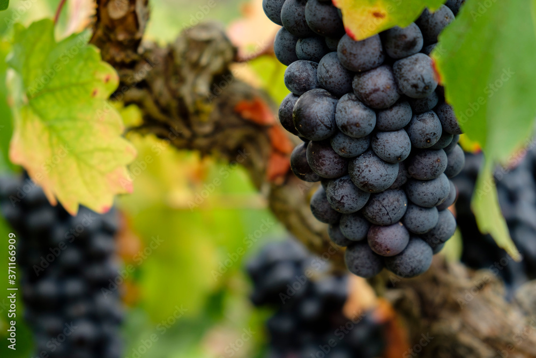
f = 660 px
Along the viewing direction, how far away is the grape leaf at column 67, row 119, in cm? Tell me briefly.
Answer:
The grape leaf at column 67, row 119 has a depth from the camera of 25.1 cm.
